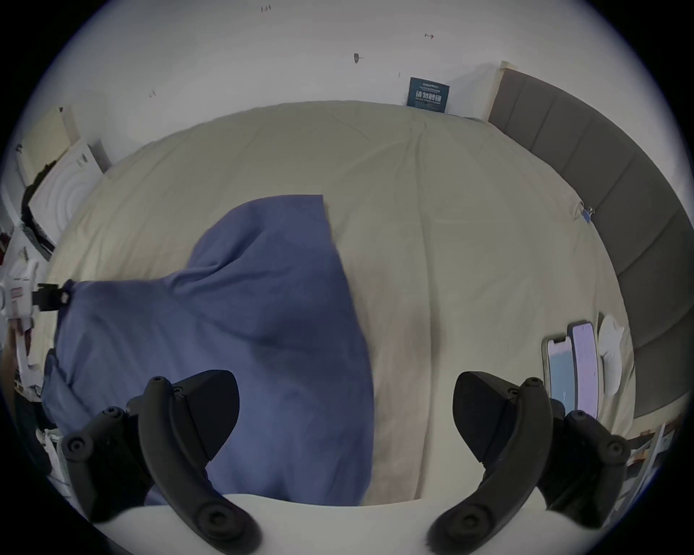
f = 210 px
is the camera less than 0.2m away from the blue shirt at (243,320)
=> yes
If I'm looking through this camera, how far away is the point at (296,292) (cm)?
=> 17.0cm
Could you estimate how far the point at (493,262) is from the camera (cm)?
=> 19.5cm
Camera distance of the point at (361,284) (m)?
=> 0.181m
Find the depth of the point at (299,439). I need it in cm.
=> 11.7cm
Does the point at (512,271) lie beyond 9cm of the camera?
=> yes
